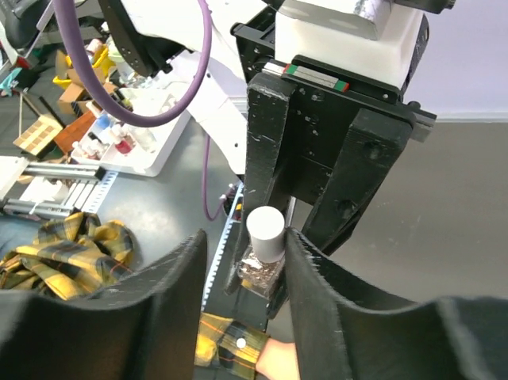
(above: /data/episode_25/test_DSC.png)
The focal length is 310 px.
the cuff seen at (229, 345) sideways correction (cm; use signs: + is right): -3.0
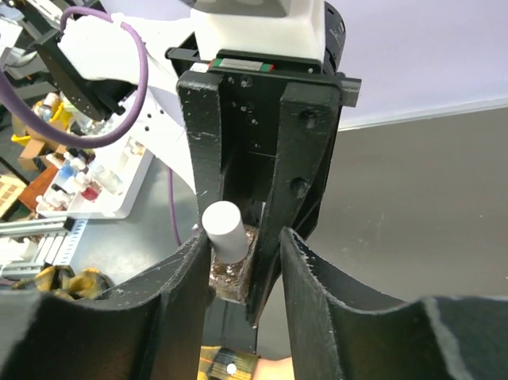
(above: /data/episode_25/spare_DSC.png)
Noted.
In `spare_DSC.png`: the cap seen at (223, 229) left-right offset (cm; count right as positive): -0.9
